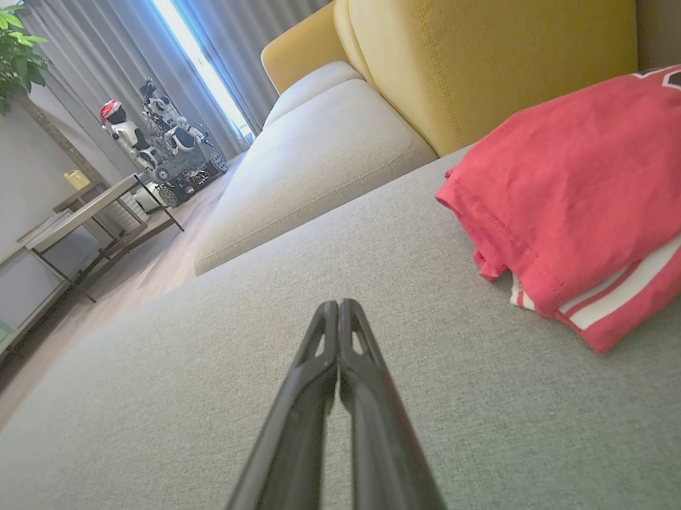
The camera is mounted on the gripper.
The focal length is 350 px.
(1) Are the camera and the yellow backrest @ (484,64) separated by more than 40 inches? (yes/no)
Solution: No
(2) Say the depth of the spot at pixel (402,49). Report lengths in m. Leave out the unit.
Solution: 0.61
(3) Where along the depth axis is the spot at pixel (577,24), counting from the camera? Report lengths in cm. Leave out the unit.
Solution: 50
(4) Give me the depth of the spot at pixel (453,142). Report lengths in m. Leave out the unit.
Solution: 0.61
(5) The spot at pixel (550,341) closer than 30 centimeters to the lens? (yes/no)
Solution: Yes
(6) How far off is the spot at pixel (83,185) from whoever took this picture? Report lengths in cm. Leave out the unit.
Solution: 288
